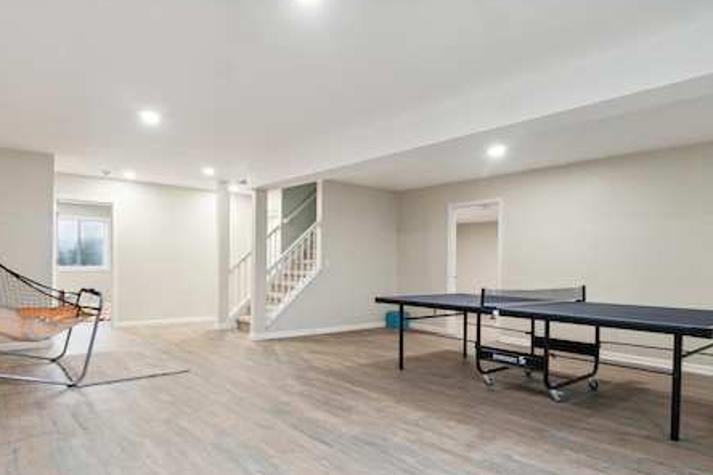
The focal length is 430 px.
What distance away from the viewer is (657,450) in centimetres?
288

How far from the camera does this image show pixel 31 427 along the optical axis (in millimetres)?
2721

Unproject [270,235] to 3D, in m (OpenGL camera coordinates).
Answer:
(-1.47, 0.02, -7.16)

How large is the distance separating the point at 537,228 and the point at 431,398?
146 inches

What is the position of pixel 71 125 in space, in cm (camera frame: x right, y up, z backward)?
(-297, 115, -433)

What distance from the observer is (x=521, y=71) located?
3.32 m

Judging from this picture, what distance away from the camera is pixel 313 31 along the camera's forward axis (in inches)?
106

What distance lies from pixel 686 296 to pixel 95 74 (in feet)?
20.9

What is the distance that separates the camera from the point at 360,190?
25.8 ft

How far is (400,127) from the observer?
14.2ft

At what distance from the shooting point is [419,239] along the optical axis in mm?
8078

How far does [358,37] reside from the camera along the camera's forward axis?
280cm

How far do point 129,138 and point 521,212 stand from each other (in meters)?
5.44

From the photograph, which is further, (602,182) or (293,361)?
(602,182)

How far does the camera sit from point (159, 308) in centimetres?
758

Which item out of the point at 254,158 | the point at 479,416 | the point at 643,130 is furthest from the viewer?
the point at 254,158

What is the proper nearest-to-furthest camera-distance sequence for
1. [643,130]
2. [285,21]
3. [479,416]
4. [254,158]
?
[285,21] → [479,416] → [643,130] → [254,158]

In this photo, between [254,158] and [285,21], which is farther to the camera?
[254,158]

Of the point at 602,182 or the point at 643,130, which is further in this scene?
the point at 602,182

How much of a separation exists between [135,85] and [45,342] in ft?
13.3

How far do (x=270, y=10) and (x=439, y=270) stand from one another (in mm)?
5914

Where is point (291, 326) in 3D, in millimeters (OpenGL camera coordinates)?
(-1070, -1448, -6793)

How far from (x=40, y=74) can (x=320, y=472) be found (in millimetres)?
3441
